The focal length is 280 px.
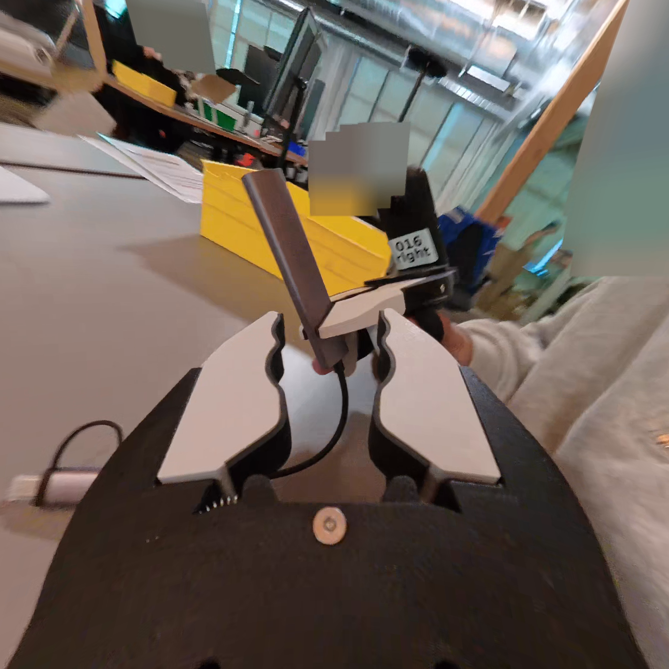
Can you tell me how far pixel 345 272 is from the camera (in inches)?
15.35

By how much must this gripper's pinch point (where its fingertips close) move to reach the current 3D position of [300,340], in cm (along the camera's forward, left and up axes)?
(17.6, 3.8, -1.7)

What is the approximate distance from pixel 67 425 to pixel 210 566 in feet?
0.558

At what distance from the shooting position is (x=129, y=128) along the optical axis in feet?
6.687

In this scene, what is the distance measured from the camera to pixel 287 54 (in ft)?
3.004

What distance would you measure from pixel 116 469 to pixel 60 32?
42.6 cm

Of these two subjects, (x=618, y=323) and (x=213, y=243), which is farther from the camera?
(x=213, y=243)

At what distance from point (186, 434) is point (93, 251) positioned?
1.060ft

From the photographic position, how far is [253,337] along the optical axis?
0.351 feet

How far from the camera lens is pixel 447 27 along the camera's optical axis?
3.809 m

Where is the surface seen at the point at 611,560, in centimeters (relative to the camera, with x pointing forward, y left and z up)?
(14.3, -14.1, -11.5)

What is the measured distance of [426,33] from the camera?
391.8 cm

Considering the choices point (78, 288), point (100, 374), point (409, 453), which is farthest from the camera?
point (78, 288)

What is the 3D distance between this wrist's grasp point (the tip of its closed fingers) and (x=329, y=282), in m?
0.269

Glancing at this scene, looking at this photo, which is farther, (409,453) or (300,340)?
(300,340)

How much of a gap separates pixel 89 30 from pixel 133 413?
39.5cm

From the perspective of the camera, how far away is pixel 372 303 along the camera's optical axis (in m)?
0.158

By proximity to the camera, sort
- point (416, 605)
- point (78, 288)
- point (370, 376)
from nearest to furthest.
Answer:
1. point (416, 605)
2. point (78, 288)
3. point (370, 376)

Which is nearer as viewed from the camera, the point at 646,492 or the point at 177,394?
the point at 177,394

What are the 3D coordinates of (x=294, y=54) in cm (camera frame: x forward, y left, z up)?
(93.2, 13.1, 93.0)

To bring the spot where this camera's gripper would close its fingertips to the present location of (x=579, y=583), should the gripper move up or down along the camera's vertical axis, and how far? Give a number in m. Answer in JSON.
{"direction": "down", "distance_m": 0.050}

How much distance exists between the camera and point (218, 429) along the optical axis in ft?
0.236

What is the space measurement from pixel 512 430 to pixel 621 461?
0.526ft

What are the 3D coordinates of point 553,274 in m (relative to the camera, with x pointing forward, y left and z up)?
(4.022, -3.138, 0.866)

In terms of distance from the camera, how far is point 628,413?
0.173 metres

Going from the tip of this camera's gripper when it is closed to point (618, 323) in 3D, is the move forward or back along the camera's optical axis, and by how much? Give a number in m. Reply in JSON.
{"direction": "forward", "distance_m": 0.068}

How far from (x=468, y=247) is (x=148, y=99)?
8.315 ft
